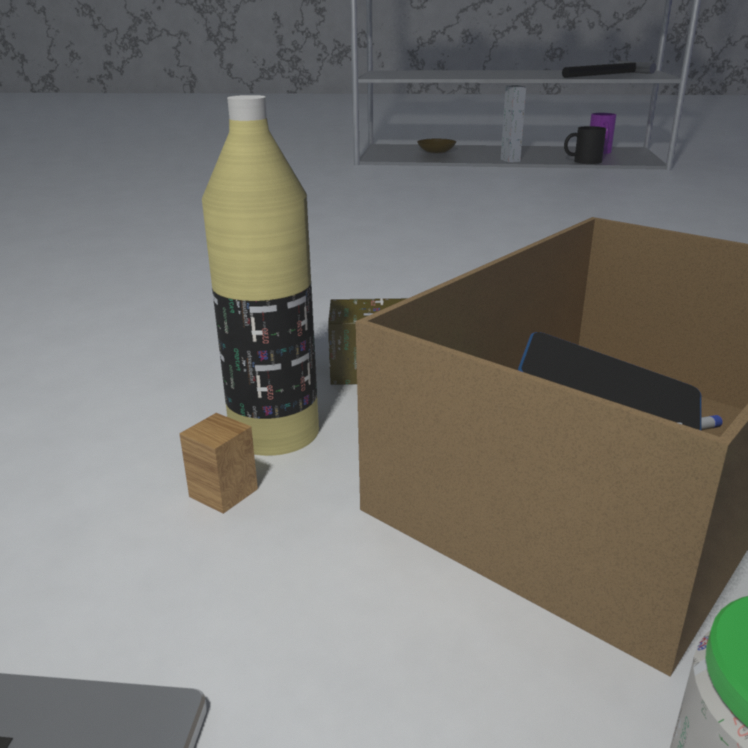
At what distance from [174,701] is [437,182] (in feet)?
4.885

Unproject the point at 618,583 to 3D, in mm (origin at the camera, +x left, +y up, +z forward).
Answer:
(-152, -131, 452)

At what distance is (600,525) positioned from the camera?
1.461 feet

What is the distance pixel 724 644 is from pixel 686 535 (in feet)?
0.360

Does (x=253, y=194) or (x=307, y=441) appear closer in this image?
(x=253, y=194)

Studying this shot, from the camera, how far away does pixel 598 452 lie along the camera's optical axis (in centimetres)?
42.7

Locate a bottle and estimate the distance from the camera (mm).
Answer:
(262, 284), 602 mm

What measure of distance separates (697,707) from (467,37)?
3.527 m

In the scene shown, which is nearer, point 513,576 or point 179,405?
point 513,576

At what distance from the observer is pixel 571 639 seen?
18.82 inches

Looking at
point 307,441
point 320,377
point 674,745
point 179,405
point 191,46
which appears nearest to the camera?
point 674,745

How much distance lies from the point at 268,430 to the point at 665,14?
1.838 m

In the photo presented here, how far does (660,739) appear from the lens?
412mm

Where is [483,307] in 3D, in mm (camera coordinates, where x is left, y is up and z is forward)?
(-98, 59, 650)

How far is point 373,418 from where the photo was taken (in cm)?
55.1

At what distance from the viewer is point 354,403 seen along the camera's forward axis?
0.766 meters

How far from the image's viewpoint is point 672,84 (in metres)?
3.356

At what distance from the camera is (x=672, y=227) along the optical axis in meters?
1.364
